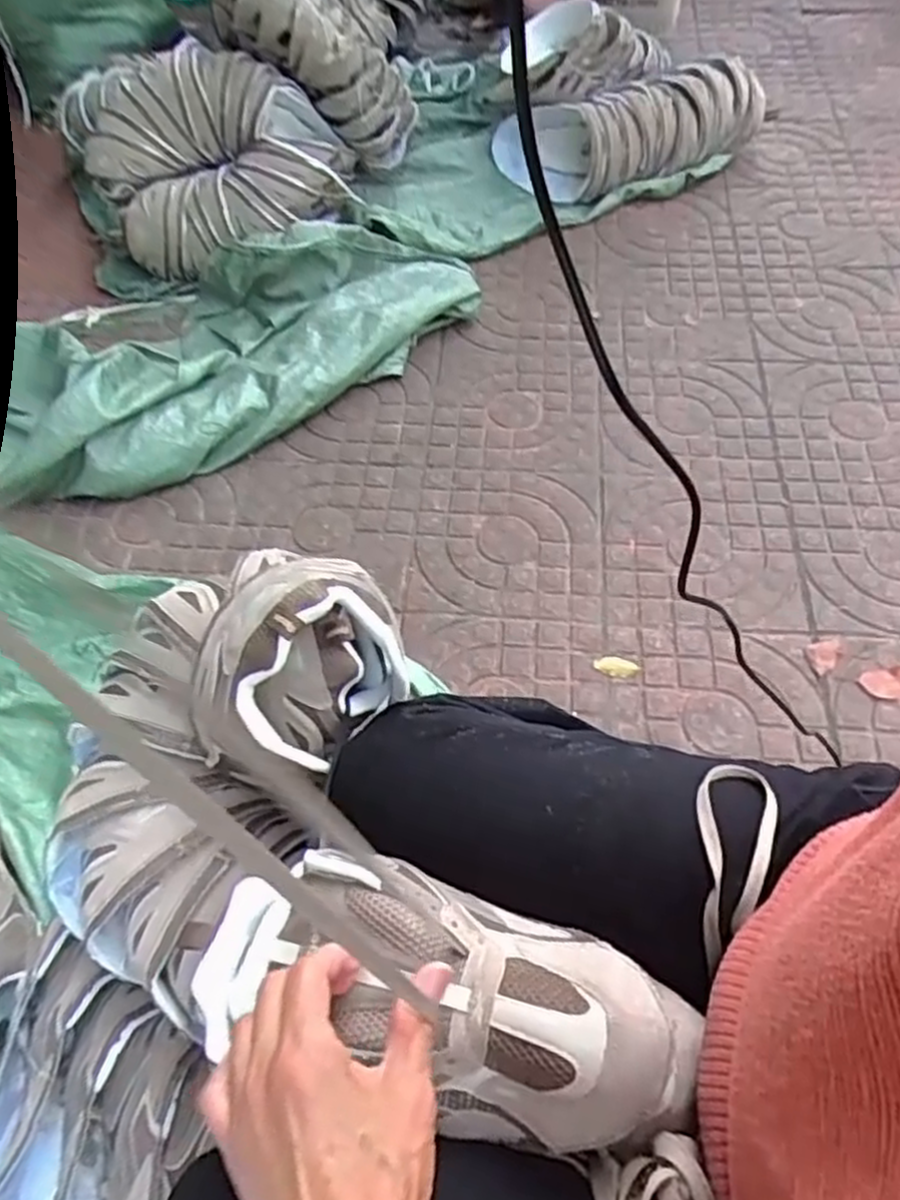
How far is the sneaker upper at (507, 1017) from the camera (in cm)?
41.4
